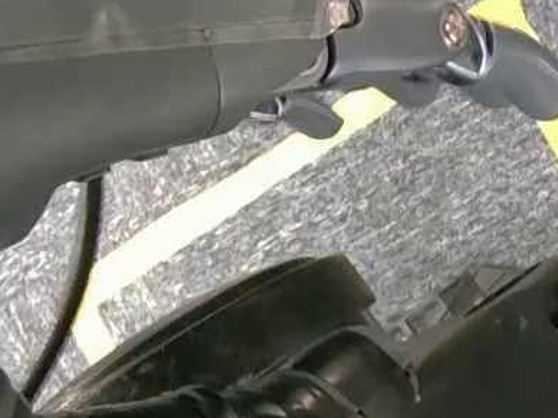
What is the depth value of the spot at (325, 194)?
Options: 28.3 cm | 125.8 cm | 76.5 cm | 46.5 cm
46.5 cm
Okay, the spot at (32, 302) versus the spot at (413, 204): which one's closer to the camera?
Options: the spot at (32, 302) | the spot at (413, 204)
the spot at (413, 204)
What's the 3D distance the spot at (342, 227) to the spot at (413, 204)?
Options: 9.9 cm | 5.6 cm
5.6 cm
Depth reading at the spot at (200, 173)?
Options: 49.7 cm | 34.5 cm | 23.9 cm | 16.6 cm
49.7 cm
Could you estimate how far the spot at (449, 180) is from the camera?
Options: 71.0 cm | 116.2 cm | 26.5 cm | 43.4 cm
43.4 cm
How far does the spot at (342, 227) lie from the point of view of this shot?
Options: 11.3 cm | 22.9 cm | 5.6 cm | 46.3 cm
46.3 cm
